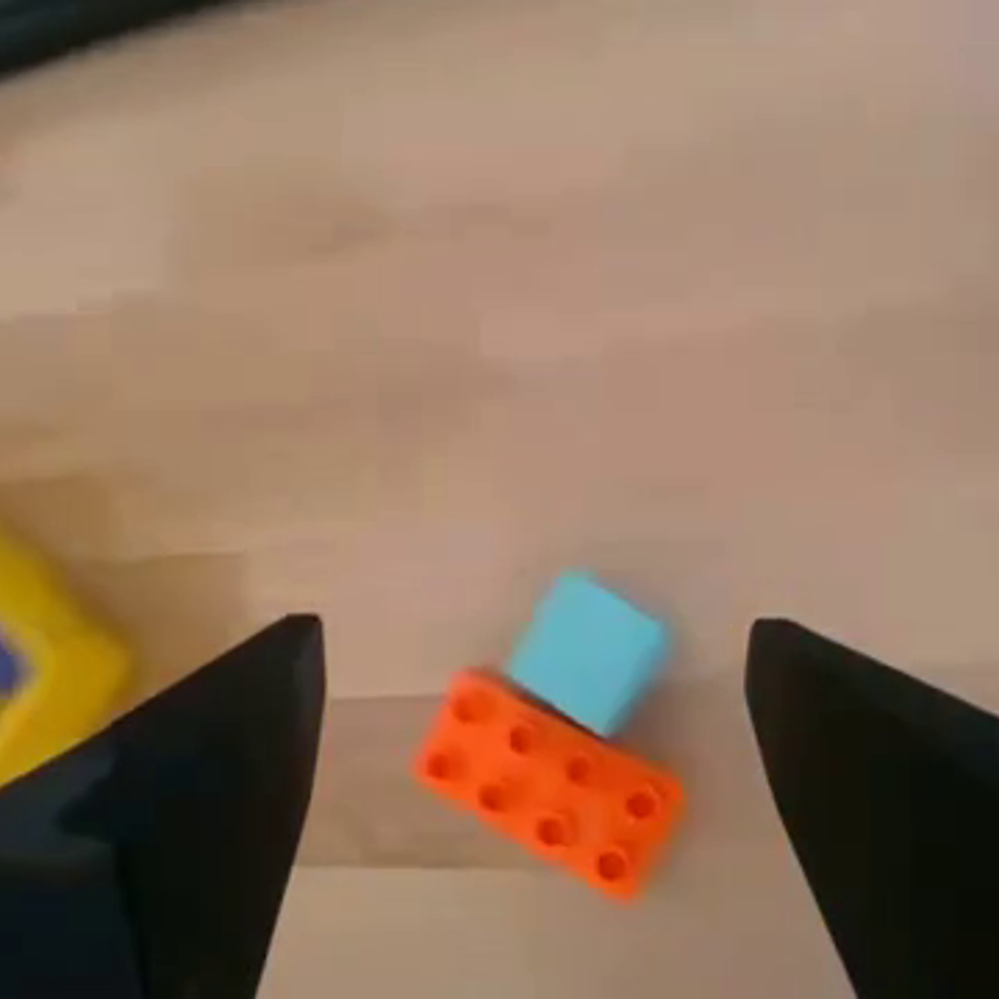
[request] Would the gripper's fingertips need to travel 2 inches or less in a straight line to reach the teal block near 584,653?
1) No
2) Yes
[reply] 1)
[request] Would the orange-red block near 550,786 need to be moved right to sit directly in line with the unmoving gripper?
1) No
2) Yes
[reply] 1)
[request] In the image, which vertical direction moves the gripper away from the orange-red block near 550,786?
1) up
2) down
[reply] 1)
